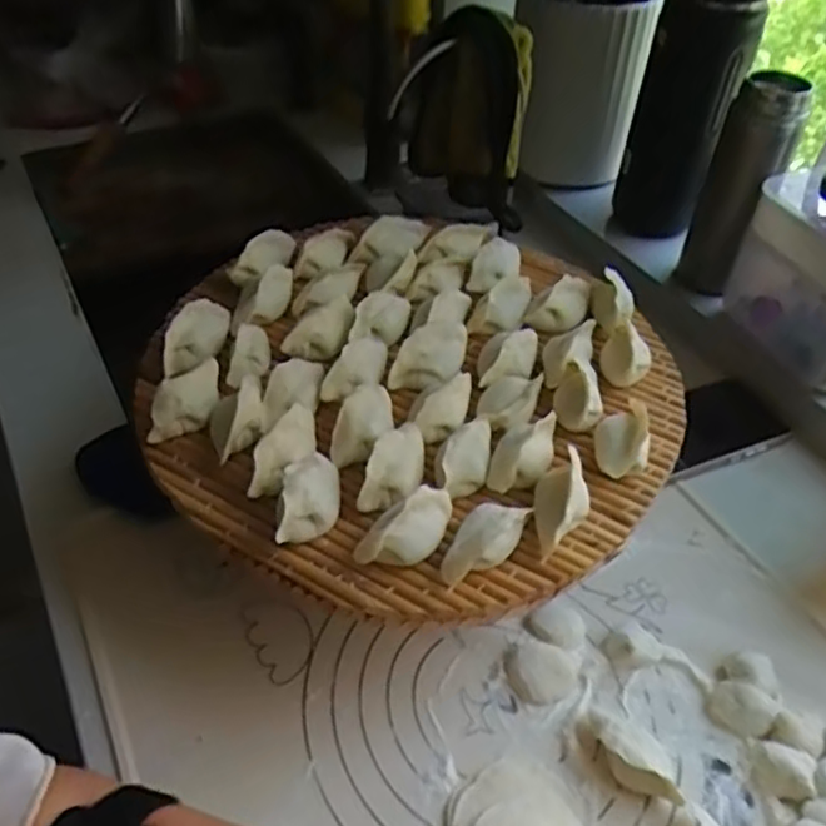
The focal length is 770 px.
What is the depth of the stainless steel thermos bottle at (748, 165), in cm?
69.9
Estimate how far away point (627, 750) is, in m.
0.44
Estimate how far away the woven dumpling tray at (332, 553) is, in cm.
50.8
